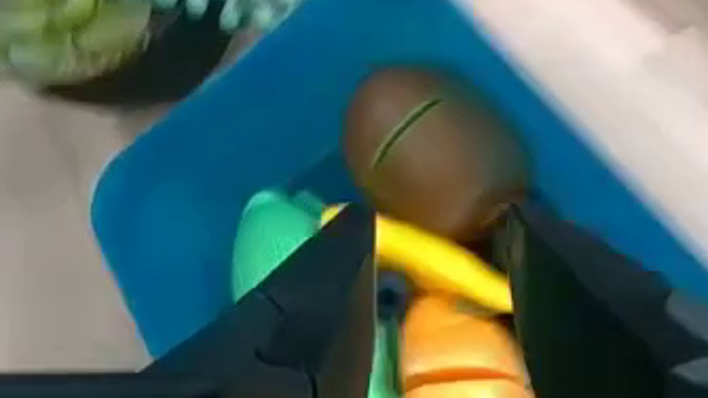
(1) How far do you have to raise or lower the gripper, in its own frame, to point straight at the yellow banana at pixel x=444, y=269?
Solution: 5.4 centimetres down
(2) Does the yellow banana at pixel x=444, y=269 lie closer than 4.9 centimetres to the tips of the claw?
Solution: no
